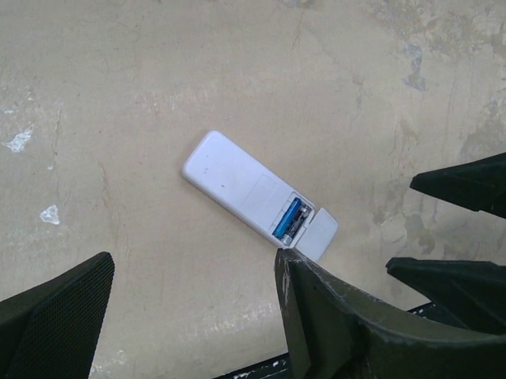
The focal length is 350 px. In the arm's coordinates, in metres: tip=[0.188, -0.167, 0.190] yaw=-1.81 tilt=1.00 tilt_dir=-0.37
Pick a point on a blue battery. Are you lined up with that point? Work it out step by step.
Blue battery: pixel (296, 203)
Going straight down, the gripper lands at: (167, 250)
Error right in the image ≈ 0.123 m
Error up in the image ≈ 0.046 m
Image right, in the arm's axes = (cos(yaw), sin(yaw)) = (cos(-1.81), sin(-1.81)) = (-0.237, -0.972)
Image up, in the arm's axes = (-sin(yaw), cos(yaw)) = (0.972, -0.237)
Move = error right · image right + error up · image up = 0.123 · (-0.237, -0.972) + 0.046 · (0.972, -0.237) = (0.016, -0.130) m
Target = tip + move = (0.188, -0.167) + (0.016, -0.130) = (0.204, -0.297) m
Length of the move = √(0.016² + (-0.130)²) = 0.131 m
Lined up (within 0.02 m)? 0.131 ≥ 0.02, so no
